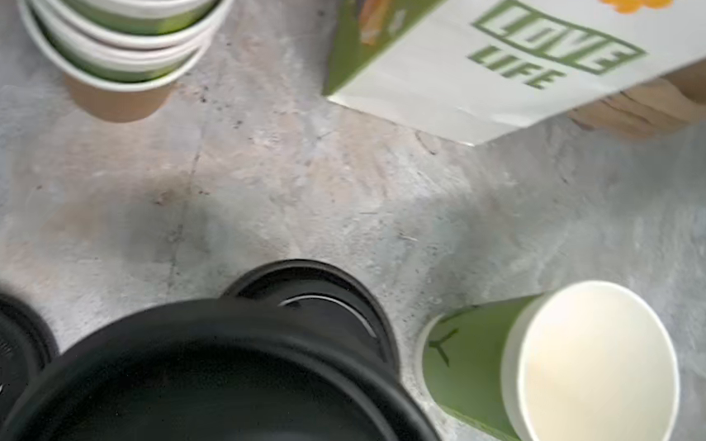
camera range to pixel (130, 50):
7.7 in.
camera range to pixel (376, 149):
15.1 in.
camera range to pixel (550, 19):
10.5 in.
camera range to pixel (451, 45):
11.5 in.
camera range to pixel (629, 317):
12.4 in.
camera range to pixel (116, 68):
8.1 in.
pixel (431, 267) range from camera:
15.3 in.
